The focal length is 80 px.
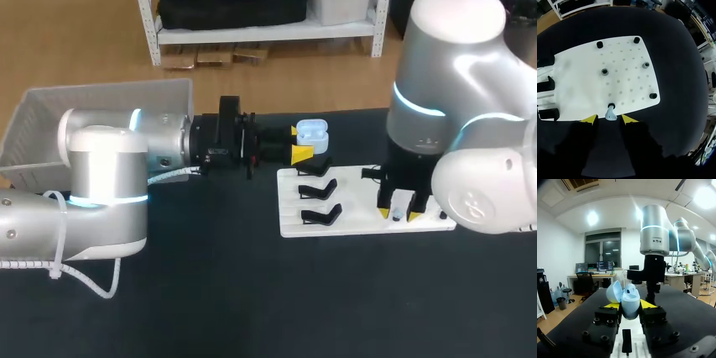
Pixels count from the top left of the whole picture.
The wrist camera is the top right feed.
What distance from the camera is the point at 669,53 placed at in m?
0.179

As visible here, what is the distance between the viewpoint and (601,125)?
0.446 feet

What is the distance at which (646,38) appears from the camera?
0.553ft

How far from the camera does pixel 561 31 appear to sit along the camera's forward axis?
126 millimetres

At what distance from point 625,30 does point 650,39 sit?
0.227 ft

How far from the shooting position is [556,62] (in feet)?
0.387

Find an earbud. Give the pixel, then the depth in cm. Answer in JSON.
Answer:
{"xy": [610, 115], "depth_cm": 10.6}

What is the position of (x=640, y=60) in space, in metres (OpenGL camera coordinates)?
(0.030, 0.060, -0.154)

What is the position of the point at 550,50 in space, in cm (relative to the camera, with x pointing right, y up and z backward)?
(-14.7, 7.8, -8.6)

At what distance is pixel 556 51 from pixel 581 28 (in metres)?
0.093

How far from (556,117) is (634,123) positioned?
13.4 centimetres

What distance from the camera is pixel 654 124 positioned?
157mm

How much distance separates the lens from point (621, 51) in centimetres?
14.8

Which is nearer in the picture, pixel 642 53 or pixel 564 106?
pixel 564 106

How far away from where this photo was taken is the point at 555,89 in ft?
0.379

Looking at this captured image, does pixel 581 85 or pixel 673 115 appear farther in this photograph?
pixel 673 115

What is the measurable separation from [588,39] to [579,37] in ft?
0.090
